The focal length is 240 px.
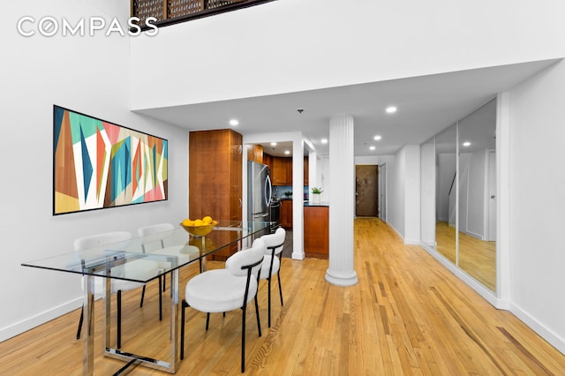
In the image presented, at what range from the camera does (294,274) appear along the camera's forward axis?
349 centimetres

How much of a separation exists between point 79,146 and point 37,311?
1.56 metres

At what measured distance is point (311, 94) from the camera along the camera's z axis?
2537mm

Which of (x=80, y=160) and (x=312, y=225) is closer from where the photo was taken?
(x=80, y=160)

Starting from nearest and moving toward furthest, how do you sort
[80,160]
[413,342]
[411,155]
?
[413,342] → [80,160] → [411,155]

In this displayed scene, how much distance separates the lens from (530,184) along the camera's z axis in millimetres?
2209

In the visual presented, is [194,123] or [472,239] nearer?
[472,239]

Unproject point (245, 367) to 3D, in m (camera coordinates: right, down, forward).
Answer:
(-0.25, 1.23, 1.66)

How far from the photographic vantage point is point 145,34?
2977 mm

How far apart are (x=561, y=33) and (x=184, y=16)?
136 inches

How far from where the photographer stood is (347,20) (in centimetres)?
228

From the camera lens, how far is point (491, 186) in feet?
9.06

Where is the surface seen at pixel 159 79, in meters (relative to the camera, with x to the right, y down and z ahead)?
(-1.49, -1.31, 2.93)

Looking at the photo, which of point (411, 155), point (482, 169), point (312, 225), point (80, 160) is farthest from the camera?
point (411, 155)

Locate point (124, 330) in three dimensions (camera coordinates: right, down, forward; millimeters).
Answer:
(-1382, 1250, 2121)

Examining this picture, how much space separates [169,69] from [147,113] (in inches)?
27.1

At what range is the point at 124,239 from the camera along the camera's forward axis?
2.29 meters

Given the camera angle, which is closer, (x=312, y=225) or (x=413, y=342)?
(x=413, y=342)

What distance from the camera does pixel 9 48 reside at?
199 cm

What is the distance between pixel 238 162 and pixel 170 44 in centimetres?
206

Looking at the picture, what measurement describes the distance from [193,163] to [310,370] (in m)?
3.54

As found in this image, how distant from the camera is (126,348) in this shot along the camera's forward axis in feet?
6.18

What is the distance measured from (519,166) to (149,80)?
4.13m
